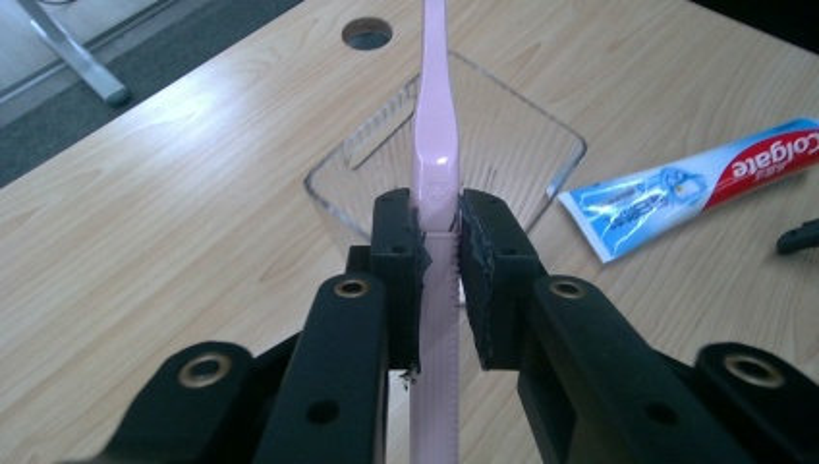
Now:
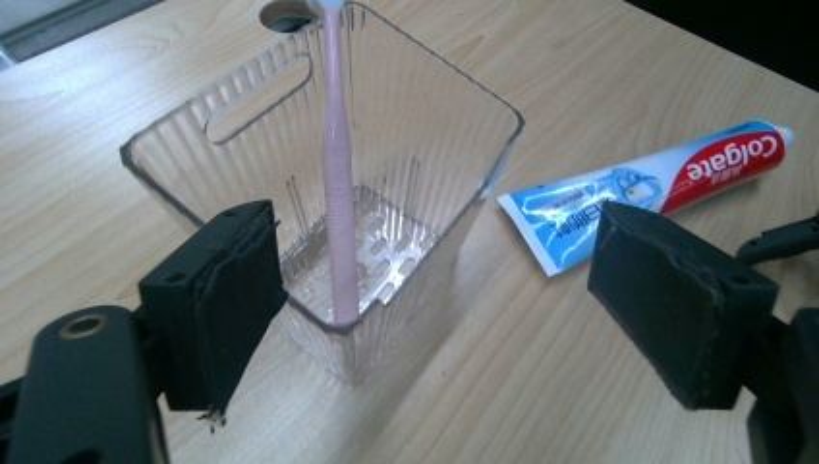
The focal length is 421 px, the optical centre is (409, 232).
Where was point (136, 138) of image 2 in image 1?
[313, 172]
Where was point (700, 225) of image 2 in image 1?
[744, 216]
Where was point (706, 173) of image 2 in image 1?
[750, 170]
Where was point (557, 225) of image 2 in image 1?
[611, 219]
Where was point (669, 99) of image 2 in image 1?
[720, 96]
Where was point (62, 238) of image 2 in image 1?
[213, 235]
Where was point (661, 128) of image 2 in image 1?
[711, 125]
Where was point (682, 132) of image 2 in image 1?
[732, 128]
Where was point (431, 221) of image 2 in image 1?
hidden
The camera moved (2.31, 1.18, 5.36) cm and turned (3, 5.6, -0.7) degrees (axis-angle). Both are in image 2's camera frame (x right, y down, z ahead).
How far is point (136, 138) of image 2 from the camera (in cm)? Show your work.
Match in image 1: (313, 172)
Lens distortion: small
Corrected for the turn = (313, 172) rotated by (-3, -5.6, 0.7) degrees = (270, 192)
Shift in x = 270 - 136 = 134 px
Pixels from centre = 270 - 409 = -139 px
Depth = (focal length * move right - pixels from centre * move ahead) / shift = (421 * 2.31 - (-139) * 5.36) / 134 = (972.51 - (-745.04)) / 134 = 1717.55 / 134 = 12.8 cm
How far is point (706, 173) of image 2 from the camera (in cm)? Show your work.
Match in image 1: (750, 170)
Lens distortion: small
Corrected for the turn = (750, 170) rotated by (-3, -5.6, 0.7) degrees = (686, 199)
Shift in y = 199 - 173 = 26 px
Pixels from centre = 199 - 232 = -33 px
Depth = (focal length * move down - pixels from centre * move ahead) / shift = (421 * 1.18 - (-33) * 5.36) / 26 = (496.78 - (-176.88)) / 26 = 673.66 / 26 = 25.9 cm
